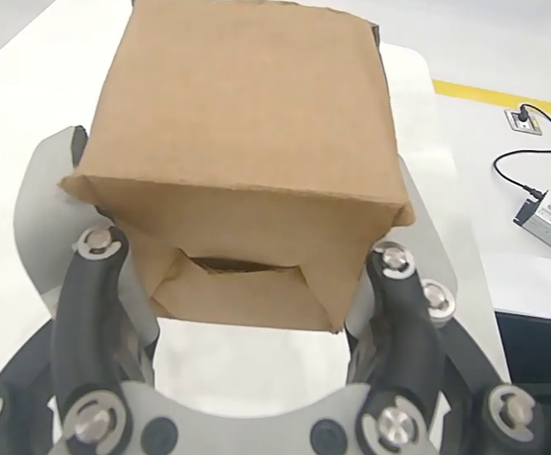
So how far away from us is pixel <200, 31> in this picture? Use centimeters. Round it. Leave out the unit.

10

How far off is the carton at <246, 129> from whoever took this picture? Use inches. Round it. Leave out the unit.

3

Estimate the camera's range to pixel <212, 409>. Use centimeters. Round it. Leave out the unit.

29

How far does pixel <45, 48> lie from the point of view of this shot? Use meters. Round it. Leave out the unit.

0.47

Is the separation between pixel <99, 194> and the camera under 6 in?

Yes

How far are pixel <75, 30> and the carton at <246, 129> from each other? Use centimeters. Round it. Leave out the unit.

56

